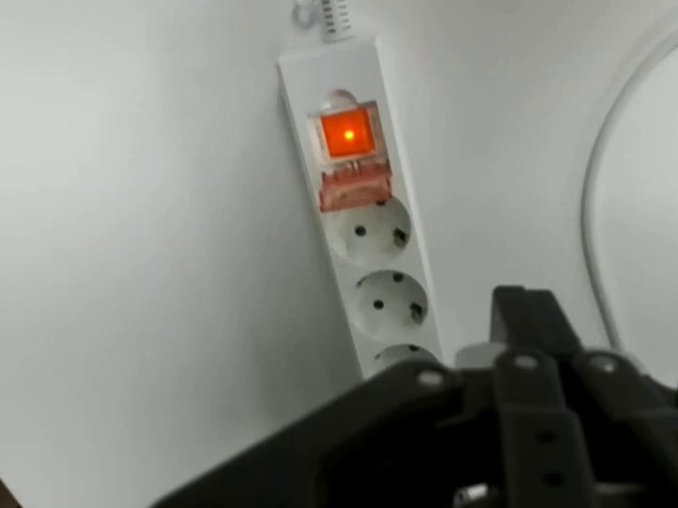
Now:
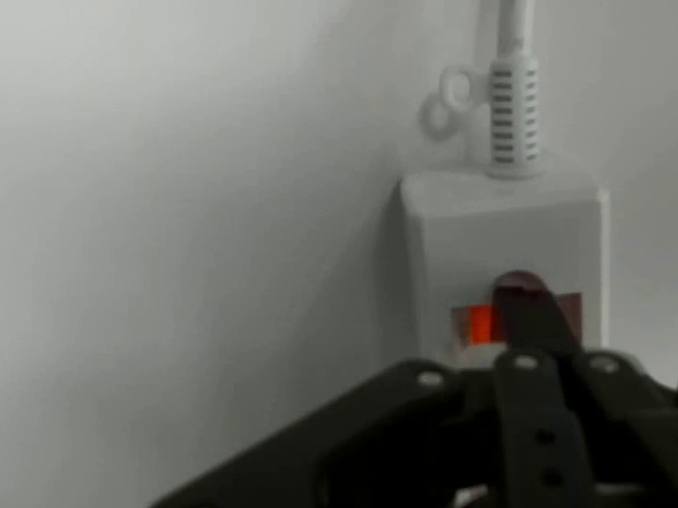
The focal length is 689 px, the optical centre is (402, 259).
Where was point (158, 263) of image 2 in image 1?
[151, 121]
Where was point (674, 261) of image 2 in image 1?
[463, 93]
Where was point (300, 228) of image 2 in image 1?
[231, 92]
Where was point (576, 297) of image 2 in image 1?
[373, 104]
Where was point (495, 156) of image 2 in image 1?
[327, 29]
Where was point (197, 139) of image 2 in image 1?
[164, 42]
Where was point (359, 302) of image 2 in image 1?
[272, 136]
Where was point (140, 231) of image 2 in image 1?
[139, 102]
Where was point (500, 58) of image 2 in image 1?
out of view
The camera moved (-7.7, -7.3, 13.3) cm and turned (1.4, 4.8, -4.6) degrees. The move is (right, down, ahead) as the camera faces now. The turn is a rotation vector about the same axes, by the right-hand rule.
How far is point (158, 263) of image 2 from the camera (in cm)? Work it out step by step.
In image 1: (151, 121)
Lens distortion: small
Without the rotation = (151, 121) rotated by (-1.4, -4.8, 4.6) degrees = (97, 111)
Parallax in y = 111 − 263 = -152 px
Pixels from centre = 111 − 259 = -148 px
Depth = (focal length × move down − pixels from centre × move ahead) ÷ parallax = (689 × (-7.3) − (-148) × 13.3) ÷ (-152) = (-5029.7 − (-1968.4)) ÷ (-152) = -3061.3 ÷ (-152) = 20.1 cm
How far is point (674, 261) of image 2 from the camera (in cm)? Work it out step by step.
In image 1: (463, 93)
Lens distortion: small
Without the rotation = (463, 93) rotated by (-1.4, -4.8, 4.6) degrees = (417, 114)
Parallax in x = 417 − 674 = -257 px
Pixels from centre = 417 − 402 = 15 px
Depth = (focal length × move right − pixels from centre × move ahead) ÷ parallax = (689 × (-7.7) − 15 × 13.3) ÷ (-257) = (-5305.3 − 199.5) ÷ (-257) = -5504.8 ÷ (-257) = 21.4 cm
